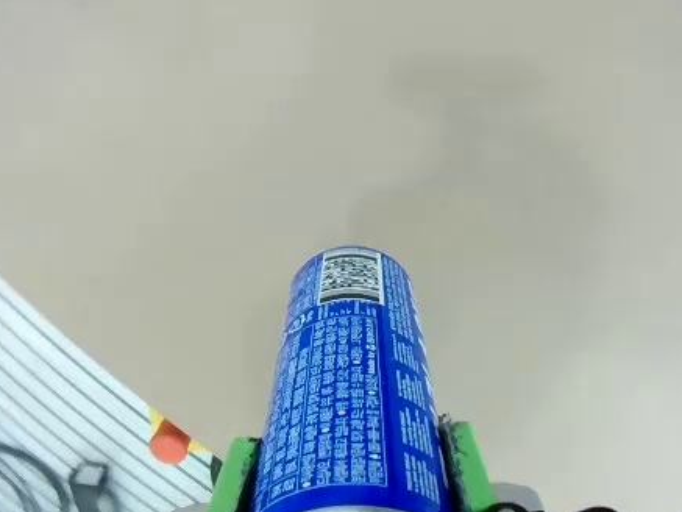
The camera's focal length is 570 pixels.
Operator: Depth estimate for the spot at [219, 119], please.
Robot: About 13.9 in
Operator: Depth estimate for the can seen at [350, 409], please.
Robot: About 5.1 in
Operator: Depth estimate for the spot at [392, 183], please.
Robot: About 14.3 in
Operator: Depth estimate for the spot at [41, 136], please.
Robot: About 14.1 in
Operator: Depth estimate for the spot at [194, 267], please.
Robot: About 15.3 in
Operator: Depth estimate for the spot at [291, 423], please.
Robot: About 5.2 in
